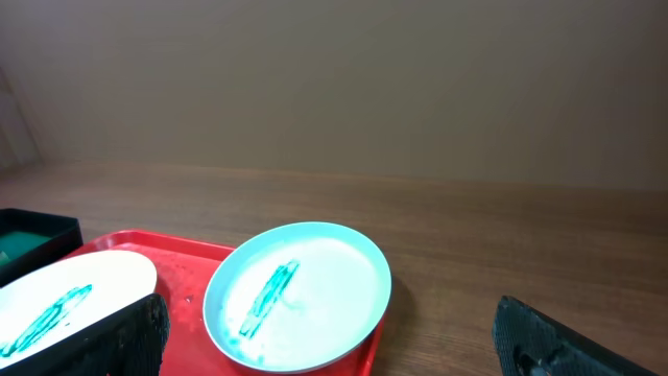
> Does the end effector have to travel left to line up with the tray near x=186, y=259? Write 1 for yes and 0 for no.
1
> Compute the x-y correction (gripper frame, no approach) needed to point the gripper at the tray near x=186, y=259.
18.7 cm to the left, 19.3 cm down
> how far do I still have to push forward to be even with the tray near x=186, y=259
28.1 cm
